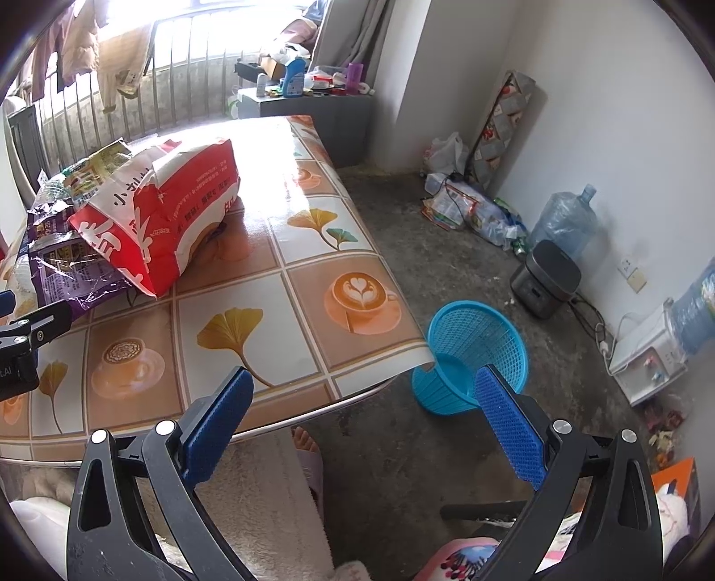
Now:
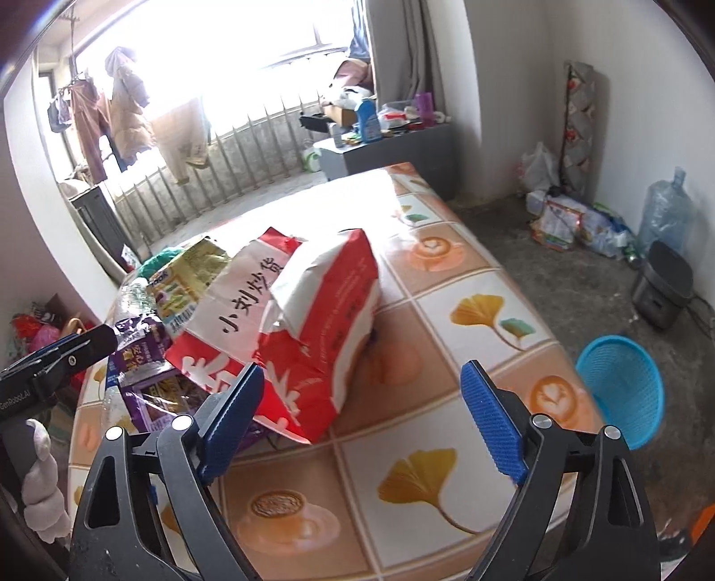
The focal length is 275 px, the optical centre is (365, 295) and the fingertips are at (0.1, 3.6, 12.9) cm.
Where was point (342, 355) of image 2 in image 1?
[192, 227]
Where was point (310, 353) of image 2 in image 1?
[164, 201]
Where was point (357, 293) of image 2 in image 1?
[214, 186]
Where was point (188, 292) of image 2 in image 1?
[97, 179]
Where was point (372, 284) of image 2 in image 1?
[229, 184]
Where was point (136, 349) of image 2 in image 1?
[47, 224]
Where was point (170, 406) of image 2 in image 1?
[62, 267]
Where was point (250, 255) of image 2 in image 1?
[148, 155]
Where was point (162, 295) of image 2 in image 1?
[77, 180]
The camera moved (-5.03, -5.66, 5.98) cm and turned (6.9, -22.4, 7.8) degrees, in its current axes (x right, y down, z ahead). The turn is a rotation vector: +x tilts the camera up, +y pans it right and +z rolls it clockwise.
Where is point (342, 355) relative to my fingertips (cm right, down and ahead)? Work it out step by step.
In image 1: (192, 227)
Lens distortion: too large to triangulate
Depth by eye ≈ 17.8 cm
Right of the camera = (x - centre x) * depth / focal length = (342 - 365) * 17.8 / 275 = -1.5 cm
Down from the camera = (y - centre y) * depth / focal length = (355 - 295) * 17.8 / 275 = 3.9 cm
Offset = (right, down, depth) - fingertips = (-1.5, 3.9, 17.8) - (0.1, 3.6, 12.9) = (-1.6, 0.3, 4.9) cm
If I closed now, would that point be between the fingertips? no
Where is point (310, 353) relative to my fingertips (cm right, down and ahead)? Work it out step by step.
In image 1: (164, 201)
Lens distortion: too large to triangulate
Depth by eye ≈ 14.5 cm
Right of the camera = (x - centre x) * depth / focal length = (310 - 365) * 14.5 / 275 = -2.9 cm
Down from the camera = (y - centre y) * depth / focal length = (353 - 295) * 14.5 / 275 = 3.1 cm
Offset = (right, down, depth) - fingertips = (-2.9, 3.1, 14.5) - (0.1, 3.6, 12.9) = (-3.0, -0.5, 1.6) cm
If I closed now, would that point be between the fingertips? no
